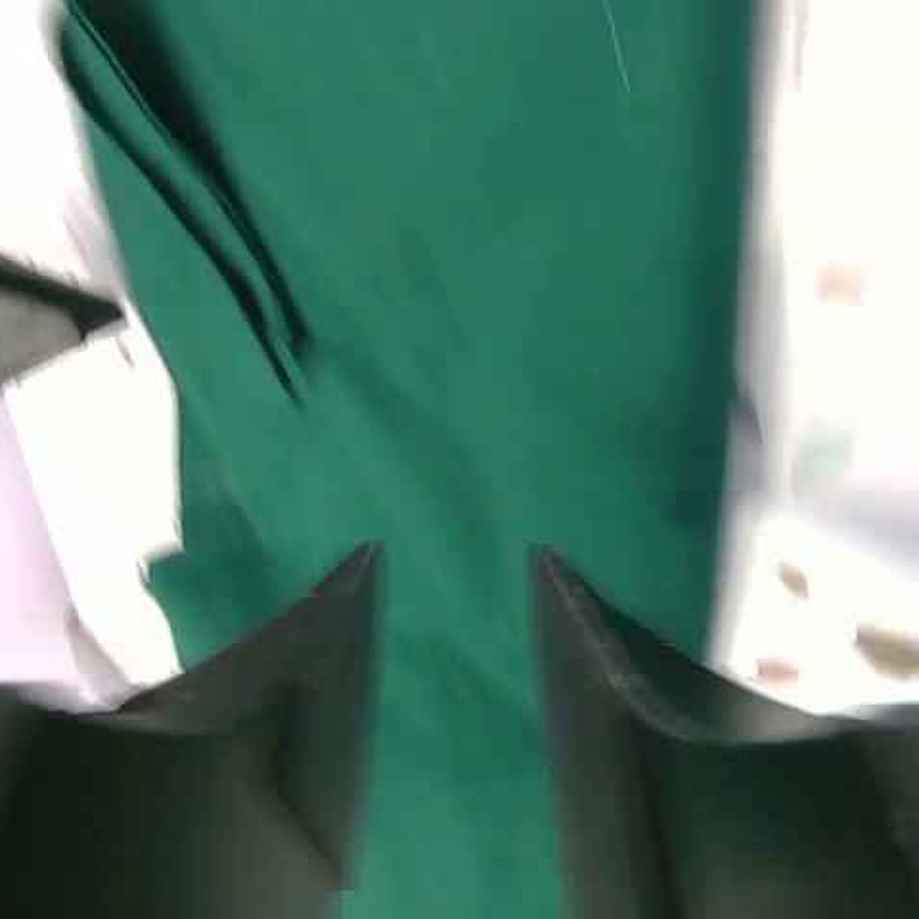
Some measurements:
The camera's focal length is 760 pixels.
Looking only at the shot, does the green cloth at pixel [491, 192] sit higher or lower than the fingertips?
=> higher
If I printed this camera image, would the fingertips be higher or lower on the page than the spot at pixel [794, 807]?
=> higher
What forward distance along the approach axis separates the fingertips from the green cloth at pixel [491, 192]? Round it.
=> approximately 0.08 meters
